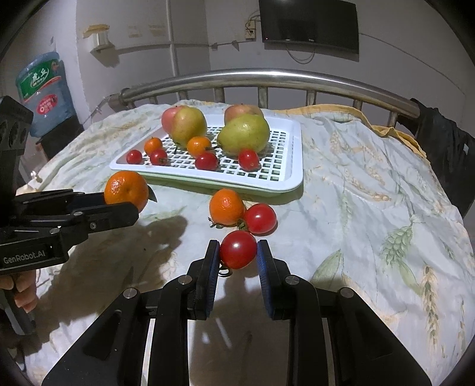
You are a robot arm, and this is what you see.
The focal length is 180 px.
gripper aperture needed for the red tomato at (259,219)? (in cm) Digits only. 3
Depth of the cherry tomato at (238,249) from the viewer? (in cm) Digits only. 11
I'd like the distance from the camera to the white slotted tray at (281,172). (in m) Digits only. 0.26
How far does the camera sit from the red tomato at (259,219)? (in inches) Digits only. 7
